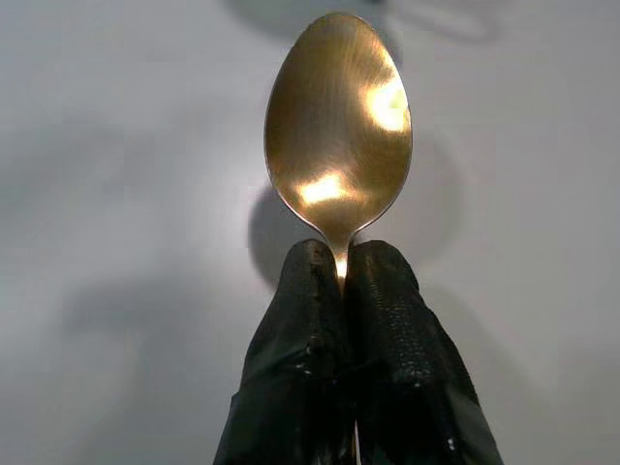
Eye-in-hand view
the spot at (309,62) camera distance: 11.0 cm
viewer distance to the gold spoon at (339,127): 11.5 cm
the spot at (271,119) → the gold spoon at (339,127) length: 2.0 cm
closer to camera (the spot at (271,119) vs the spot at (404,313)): the spot at (404,313)
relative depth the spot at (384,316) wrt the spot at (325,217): -4.1 cm
